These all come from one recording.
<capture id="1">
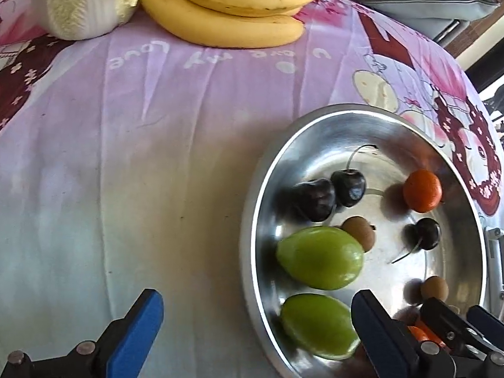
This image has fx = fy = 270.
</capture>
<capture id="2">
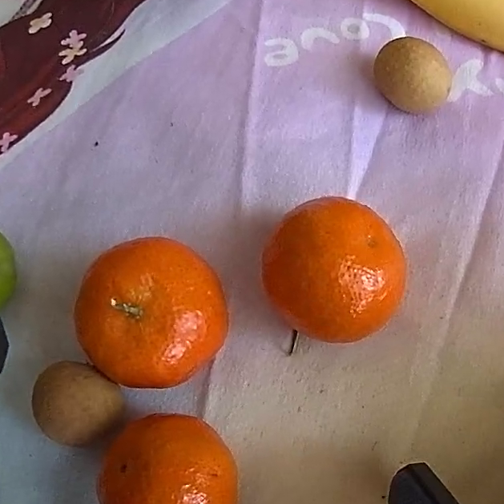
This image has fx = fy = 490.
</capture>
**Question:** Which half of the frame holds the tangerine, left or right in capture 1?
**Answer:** Right.

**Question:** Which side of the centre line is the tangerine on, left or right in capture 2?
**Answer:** Left.

